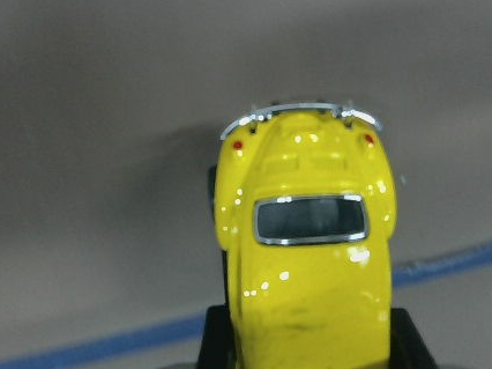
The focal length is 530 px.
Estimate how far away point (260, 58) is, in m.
0.17
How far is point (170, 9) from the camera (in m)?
0.16
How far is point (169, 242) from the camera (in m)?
0.19
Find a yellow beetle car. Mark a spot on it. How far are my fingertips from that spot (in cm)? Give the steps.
Where the fingertips would meet: at (305, 339), depth ≈ 16.0 cm
Yellow beetle car: at (305, 203), depth ≈ 13.0 cm
Forward = object depth - fingertip depth = 13.0 - 16.0 = -3.0 cm
Right of the fingertips ≈ -0.2 cm
Down from the fingertips ≈ -4.4 cm
Straight-line distance = √(forward² + right² + down²) = √((-3.0)² + (-0.2)² + (-4.4)²) = 5.3 cm
